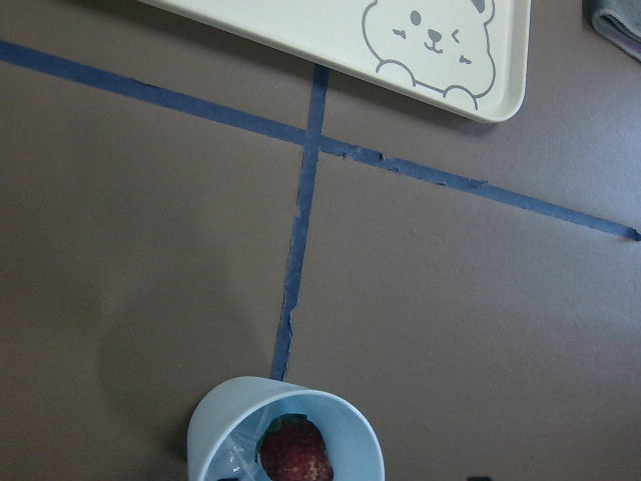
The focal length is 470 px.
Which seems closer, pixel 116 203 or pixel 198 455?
pixel 198 455

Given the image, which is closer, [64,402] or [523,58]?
[64,402]

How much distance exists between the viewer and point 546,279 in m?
0.35

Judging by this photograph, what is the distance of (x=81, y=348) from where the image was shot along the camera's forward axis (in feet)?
0.72

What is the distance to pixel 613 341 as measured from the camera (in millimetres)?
381

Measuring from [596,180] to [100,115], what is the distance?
14.60 inches

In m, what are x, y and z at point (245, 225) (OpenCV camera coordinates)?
(-0.042, -0.010, 0.258)

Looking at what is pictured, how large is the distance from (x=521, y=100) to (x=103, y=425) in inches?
13.24

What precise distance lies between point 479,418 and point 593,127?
256 millimetres

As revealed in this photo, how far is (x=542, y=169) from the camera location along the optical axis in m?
0.36

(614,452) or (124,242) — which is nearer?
(124,242)

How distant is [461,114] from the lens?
320mm

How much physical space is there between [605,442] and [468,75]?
306 mm

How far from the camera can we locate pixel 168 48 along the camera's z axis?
0.808ft

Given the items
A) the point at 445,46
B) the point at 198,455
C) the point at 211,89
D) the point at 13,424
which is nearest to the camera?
the point at 198,455

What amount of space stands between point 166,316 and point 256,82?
0.454ft

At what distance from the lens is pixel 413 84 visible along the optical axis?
0.31m

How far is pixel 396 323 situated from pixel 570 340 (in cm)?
16.1

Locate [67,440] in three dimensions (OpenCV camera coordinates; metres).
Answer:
(-0.118, 0.092, 0.216)

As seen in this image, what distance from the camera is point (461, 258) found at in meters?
0.32

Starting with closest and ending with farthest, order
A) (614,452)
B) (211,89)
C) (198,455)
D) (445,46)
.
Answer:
(198,455) < (211,89) < (445,46) < (614,452)

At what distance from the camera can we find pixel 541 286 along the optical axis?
0.35 metres

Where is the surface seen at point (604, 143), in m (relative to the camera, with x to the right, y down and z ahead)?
(0.239, -0.084, 0.392)
